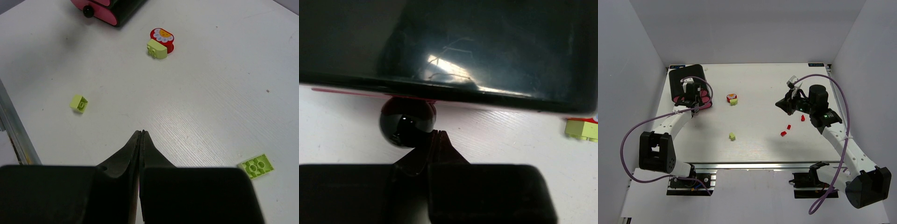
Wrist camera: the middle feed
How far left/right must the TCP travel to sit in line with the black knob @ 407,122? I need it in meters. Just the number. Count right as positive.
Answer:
-0.017
